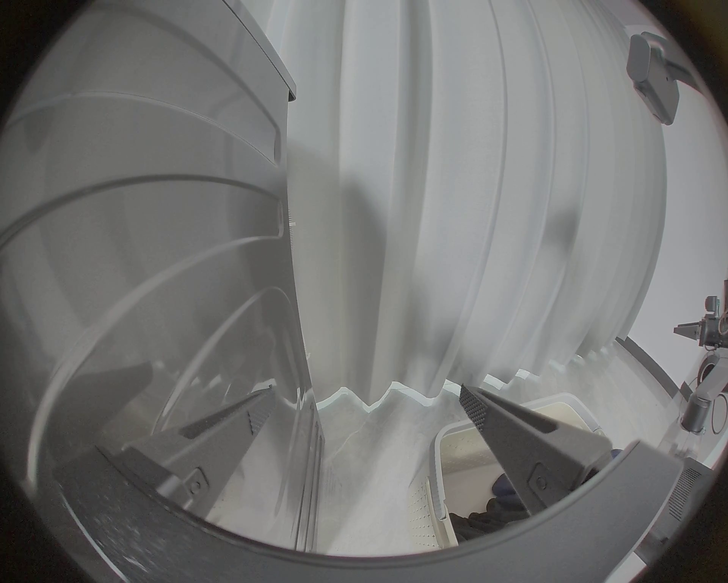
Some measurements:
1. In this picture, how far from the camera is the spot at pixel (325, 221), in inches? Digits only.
16.6
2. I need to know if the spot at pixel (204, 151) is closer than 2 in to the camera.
No.
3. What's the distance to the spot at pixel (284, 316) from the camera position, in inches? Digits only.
9.6
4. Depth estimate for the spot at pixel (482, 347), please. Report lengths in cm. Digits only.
58.9
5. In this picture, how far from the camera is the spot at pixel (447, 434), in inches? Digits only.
10.5
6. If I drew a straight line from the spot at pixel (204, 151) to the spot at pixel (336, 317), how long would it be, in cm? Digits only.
50.1
